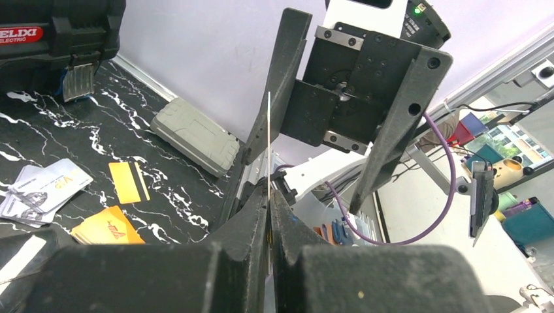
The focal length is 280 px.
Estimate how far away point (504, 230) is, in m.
2.120
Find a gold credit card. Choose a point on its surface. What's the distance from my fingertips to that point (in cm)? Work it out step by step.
Where the fingertips would meet: pixel (267, 192), depth ≈ 14.9 cm
Gold credit card: pixel (131, 190), depth ≈ 51.3 cm
Forward = object depth - fingertip depth = 51.3 - 14.9 = 36.4 cm
Right of the fingertips ≈ -25.4 cm
Down from the fingertips ≈ 4.0 cm
Total distance = sqrt(forward^2 + right^2 + down^2) = sqrt(36.4^2 + (-25.4)^2 + 4.0^2) = 44.6 cm
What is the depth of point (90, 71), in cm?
53.1
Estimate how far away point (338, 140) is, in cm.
24.6
